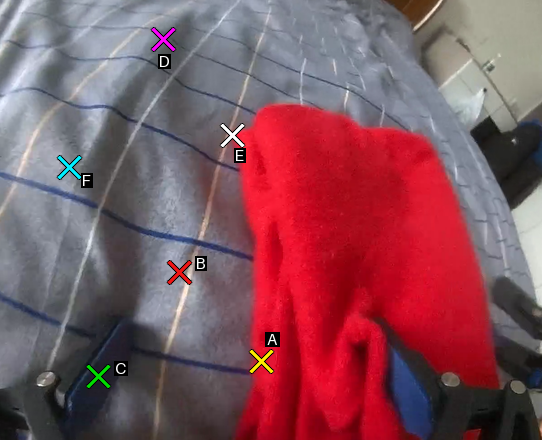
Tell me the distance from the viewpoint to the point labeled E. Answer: 14.4 cm.
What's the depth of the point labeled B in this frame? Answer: 9.7 cm.
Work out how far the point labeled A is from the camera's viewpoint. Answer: 9.5 cm.
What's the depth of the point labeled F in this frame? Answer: 8.9 cm.
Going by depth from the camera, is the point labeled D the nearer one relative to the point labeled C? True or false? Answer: False.
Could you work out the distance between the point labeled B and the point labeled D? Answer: 16.5 cm.
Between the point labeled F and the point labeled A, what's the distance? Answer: 11.0 cm.
